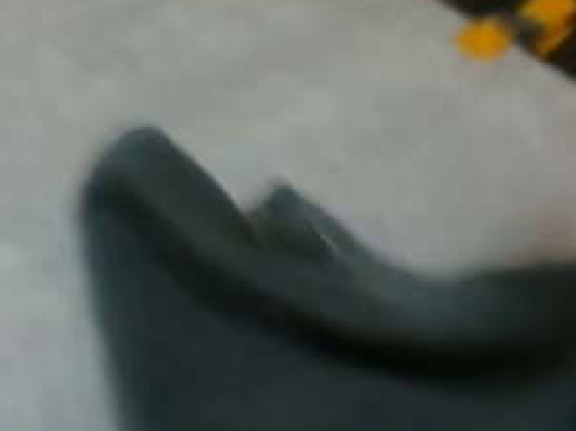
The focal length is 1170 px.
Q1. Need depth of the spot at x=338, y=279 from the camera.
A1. It's about 22 inches away.

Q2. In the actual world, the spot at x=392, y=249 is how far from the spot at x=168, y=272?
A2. It's about 5 inches.

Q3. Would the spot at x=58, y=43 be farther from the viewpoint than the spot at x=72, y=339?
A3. yes

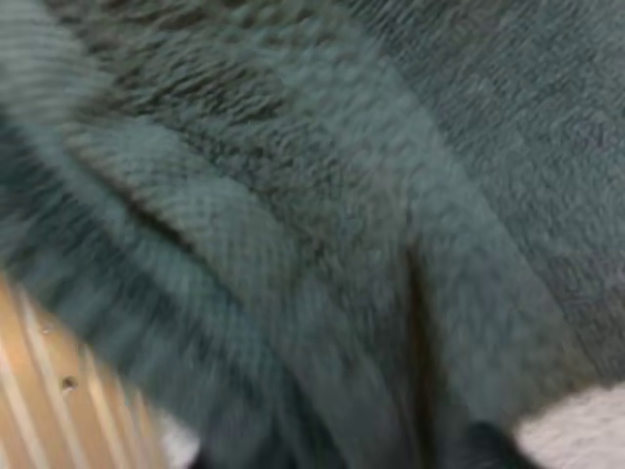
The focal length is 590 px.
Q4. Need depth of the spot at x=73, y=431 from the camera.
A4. It's about 10 inches away.

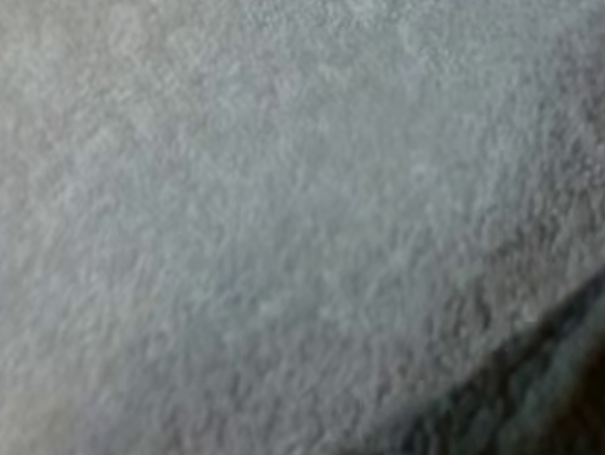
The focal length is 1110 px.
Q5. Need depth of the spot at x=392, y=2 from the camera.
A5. It's about 11 inches away.

